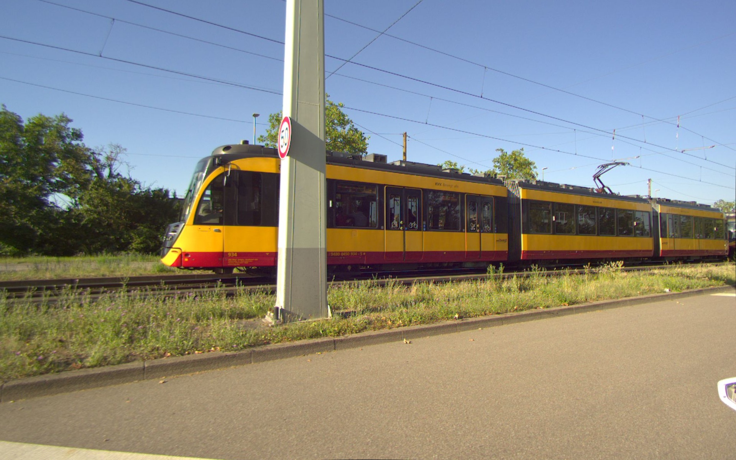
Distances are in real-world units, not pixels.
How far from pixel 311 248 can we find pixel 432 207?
8.27 meters

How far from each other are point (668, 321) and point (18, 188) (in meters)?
37.1

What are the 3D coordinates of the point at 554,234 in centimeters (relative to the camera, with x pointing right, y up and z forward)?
(810, -9, 1668)

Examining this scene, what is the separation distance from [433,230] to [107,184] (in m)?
27.9

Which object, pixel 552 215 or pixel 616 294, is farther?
pixel 552 215

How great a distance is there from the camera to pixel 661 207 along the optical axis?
22138mm

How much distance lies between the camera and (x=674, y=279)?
1025 centimetres

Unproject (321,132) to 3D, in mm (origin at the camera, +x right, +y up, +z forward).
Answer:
(-736, 1419, 5568)

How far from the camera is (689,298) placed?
8.75 m

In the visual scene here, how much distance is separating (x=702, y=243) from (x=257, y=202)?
29.2 m

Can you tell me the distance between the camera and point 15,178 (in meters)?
28.8

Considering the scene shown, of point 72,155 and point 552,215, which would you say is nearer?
point 552,215

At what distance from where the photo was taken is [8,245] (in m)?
27.9

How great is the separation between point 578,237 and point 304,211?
1623cm

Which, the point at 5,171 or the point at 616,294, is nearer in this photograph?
the point at 616,294

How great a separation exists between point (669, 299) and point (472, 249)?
20.9 feet

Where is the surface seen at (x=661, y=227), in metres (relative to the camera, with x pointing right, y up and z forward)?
(17.01, 0.30, 22.11)

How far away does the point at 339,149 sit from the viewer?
38.2 feet

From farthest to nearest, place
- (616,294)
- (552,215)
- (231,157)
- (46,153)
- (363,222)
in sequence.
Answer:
1. (46,153)
2. (552,215)
3. (363,222)
4. (231,157)
5. (616,294)

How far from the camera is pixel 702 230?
2526 cm

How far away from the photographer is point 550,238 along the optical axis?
16.6 metres

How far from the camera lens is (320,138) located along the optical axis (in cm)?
554

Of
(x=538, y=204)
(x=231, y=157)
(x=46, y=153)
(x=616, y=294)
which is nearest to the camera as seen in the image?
(x=616, y=294)
